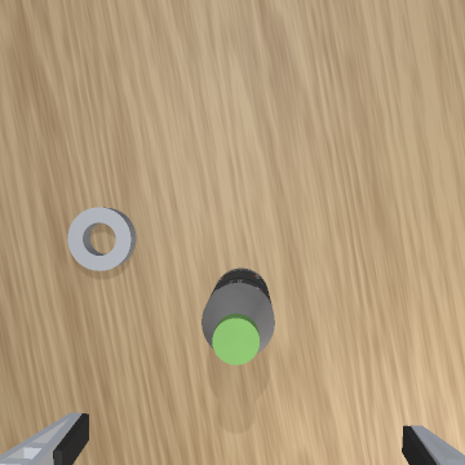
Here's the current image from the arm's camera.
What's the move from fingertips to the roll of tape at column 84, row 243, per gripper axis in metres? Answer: 0.158 left, then 0.025 up, then 0.283 forward
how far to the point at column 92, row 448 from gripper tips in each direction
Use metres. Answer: 0.159 left, then 0.187 down, then 0.290 forward
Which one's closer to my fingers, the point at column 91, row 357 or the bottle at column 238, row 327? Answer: bottle at column 238, row 327
